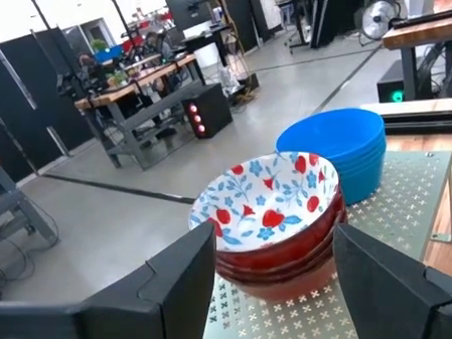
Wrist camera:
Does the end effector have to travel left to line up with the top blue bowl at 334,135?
No.
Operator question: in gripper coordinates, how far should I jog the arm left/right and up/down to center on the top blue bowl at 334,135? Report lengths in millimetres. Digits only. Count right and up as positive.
(98, -30)
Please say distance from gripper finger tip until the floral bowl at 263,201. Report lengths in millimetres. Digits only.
197
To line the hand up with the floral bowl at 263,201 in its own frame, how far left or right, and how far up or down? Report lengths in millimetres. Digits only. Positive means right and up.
(1, -65)
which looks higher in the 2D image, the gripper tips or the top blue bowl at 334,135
The top blue bowl at 334,135.
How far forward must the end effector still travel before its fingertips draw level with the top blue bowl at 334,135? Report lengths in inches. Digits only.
12.8
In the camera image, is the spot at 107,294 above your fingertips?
No.
